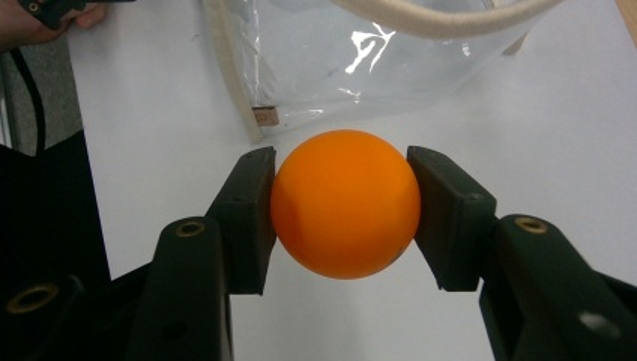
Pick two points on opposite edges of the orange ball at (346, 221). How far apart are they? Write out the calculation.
Physical size ~ 4.4 cm
Edge pixels: (346, 130), (346, 279)
Size in pixels = 279 - 130 = 149 px
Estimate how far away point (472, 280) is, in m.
0.083
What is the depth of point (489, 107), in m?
0.276
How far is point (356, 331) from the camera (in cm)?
27.1
